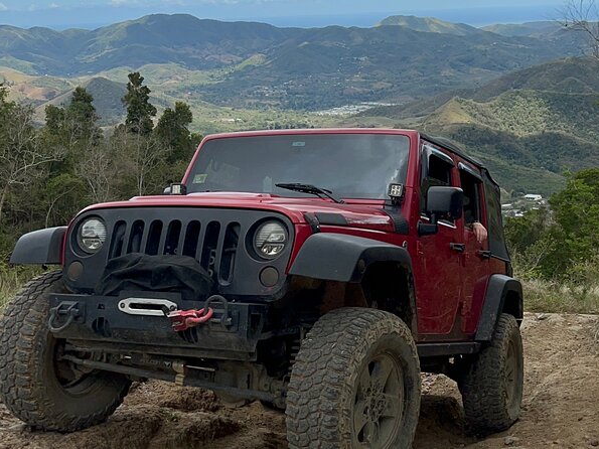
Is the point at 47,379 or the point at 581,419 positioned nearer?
the point at 47,379

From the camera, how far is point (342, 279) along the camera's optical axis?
3454mm

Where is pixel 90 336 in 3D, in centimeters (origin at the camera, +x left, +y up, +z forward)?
(96, -51, 374)

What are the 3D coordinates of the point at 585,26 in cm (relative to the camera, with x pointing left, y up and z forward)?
(-417, 289, 1189)

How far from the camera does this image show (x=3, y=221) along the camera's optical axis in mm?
33161

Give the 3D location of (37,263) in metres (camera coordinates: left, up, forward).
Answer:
(1.31, -0.19, 4.11)

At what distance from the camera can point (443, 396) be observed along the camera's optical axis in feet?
22.9

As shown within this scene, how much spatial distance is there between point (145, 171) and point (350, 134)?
3426 cm

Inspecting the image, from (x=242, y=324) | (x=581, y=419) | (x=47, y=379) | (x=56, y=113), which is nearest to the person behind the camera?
(x=242, y=324)

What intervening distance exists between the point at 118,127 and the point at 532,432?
41.5 metres

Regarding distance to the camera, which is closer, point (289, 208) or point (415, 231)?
point (289, 208)

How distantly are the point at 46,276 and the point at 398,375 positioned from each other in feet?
6.20

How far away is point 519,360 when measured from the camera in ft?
20.8

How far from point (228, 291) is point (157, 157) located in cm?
3726

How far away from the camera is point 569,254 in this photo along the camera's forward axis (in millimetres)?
40582

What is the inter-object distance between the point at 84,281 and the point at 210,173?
1.62m

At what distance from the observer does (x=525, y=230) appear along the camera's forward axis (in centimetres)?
4593

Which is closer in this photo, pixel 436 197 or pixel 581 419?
pixel 436 197

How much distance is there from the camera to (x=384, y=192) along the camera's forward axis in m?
4.74

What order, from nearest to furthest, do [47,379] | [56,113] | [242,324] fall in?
[242,324], [47,379], [56,113]

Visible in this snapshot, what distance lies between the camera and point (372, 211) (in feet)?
14.6

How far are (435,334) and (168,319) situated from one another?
80.4 inches

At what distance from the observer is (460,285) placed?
542cm
